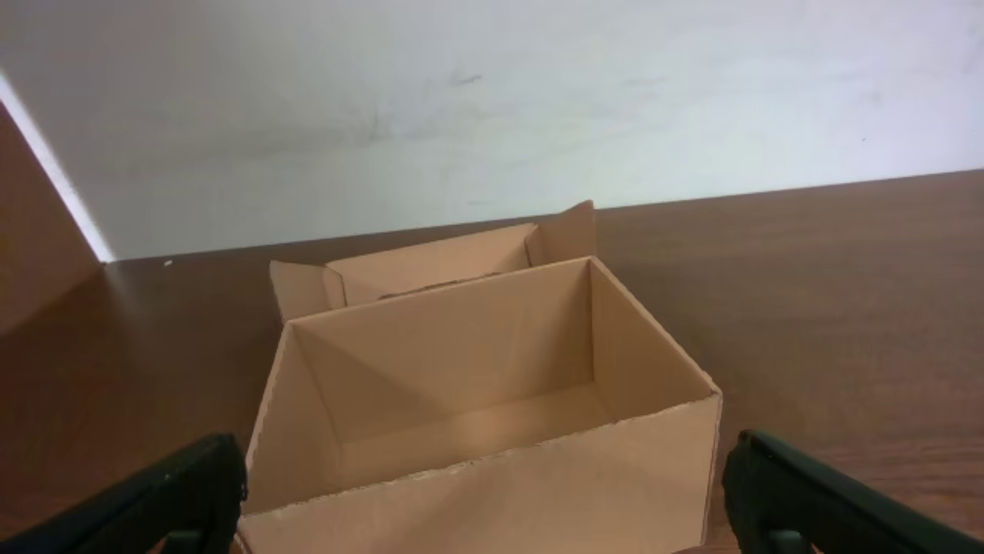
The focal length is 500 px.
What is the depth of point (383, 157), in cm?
60.0
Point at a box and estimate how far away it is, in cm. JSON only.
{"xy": [486, 422], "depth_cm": 33.8}
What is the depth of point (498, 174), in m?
0.605
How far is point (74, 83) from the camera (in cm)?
56.7
